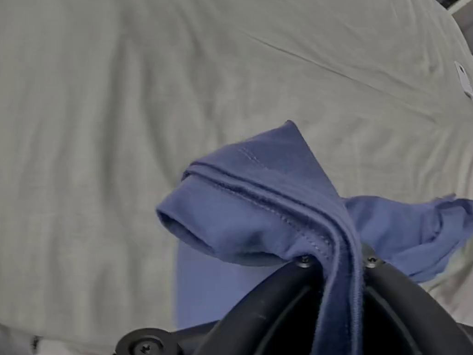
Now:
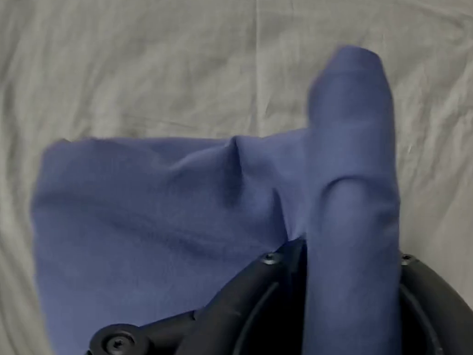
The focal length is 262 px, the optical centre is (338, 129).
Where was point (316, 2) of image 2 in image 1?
[367, 111]
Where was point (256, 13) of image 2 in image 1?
[344, 117]
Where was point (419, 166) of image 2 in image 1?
[412, 203]
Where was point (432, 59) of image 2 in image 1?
[418, 144]
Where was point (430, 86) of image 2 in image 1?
[417, 160]
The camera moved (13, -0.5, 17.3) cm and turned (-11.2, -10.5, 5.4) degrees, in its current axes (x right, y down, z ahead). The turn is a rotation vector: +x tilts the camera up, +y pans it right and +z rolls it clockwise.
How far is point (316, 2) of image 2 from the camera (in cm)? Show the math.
Match in image 1: (367, 111)
Lens distortion: too large to triangulate
Depth by eye: about 20.6 cm
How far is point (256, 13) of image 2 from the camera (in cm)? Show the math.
Match in image 1: (344, 117)
Lens distortion: too large to triangulate
Depth by eye: about 17.6 cm
